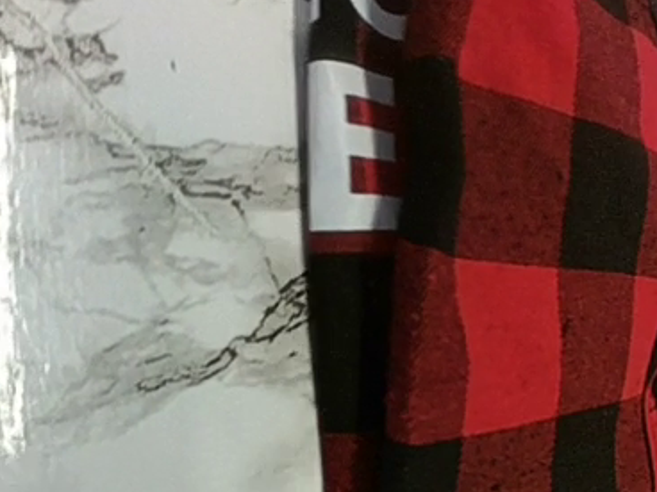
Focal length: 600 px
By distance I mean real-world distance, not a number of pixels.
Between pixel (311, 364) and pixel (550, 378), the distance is 67 millimetres.
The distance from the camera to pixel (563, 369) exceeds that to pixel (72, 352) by 58 millimetres.
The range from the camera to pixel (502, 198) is 136 millimetres.
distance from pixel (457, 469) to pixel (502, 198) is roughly 63 millimetres
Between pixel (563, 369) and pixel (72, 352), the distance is 123 millimetres.
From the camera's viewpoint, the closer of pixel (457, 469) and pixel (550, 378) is pixel (457, 469).
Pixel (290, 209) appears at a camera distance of 125 millimetres.
